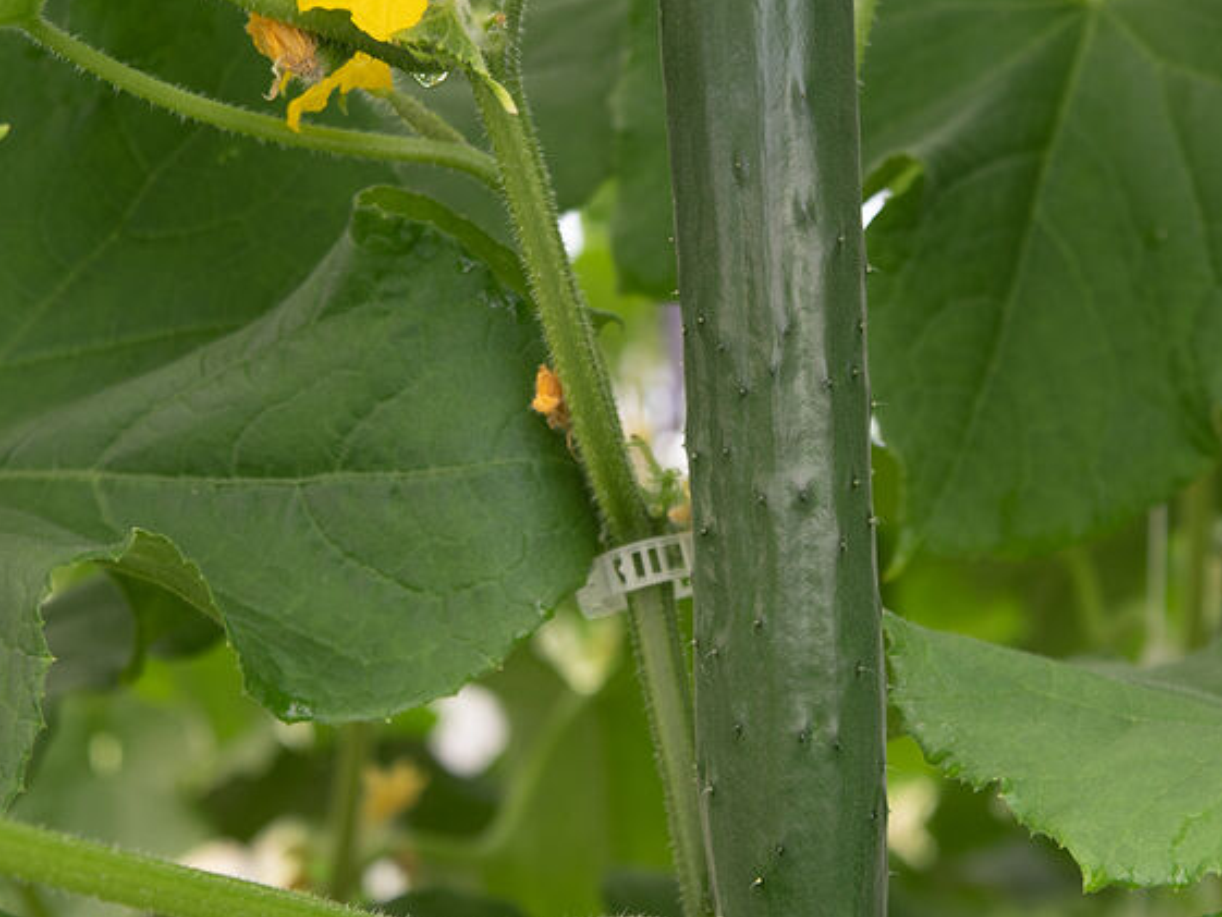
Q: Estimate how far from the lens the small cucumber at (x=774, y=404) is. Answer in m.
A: Looks like 0.479 meters.
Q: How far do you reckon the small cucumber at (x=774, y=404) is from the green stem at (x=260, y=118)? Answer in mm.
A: About 112 millimeters.
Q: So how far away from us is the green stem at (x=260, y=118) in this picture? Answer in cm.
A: Estimated at 53.9 centimeters.
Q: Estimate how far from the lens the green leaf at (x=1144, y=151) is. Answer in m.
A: Roughly 0.694 meters from the viewpoint.
